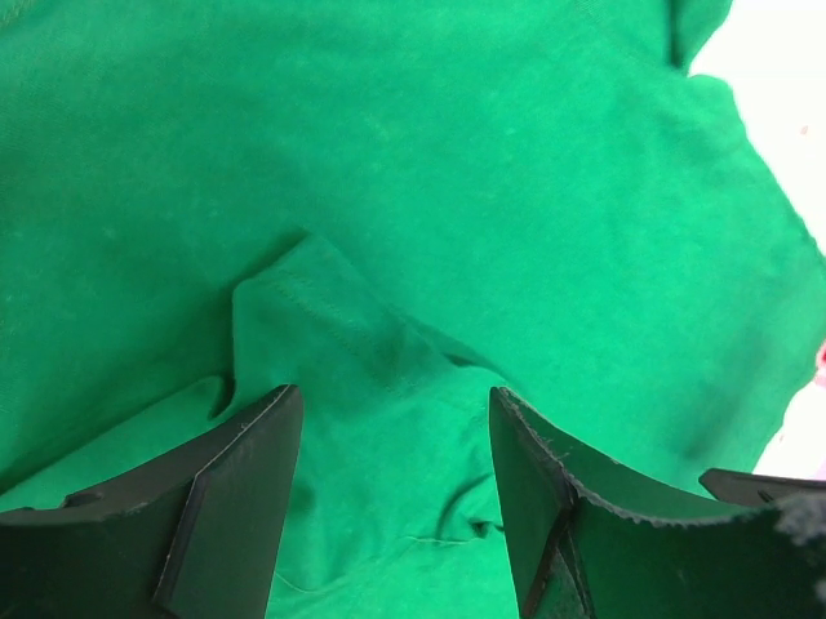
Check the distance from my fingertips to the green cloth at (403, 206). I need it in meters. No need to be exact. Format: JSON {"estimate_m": 0.06}
